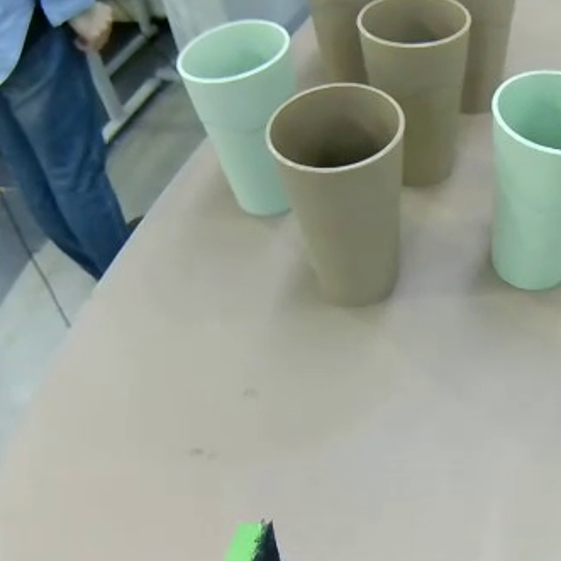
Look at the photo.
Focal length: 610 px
**Question:** I need the width of the upright cups. (Unit: inches) Return JSON.
**Answer:** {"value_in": 3.1}

**Question:** Compute the depth of the upright cups in camera coordinates. (Unit: inches) Return JSON.
**Answer:** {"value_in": 16.0}

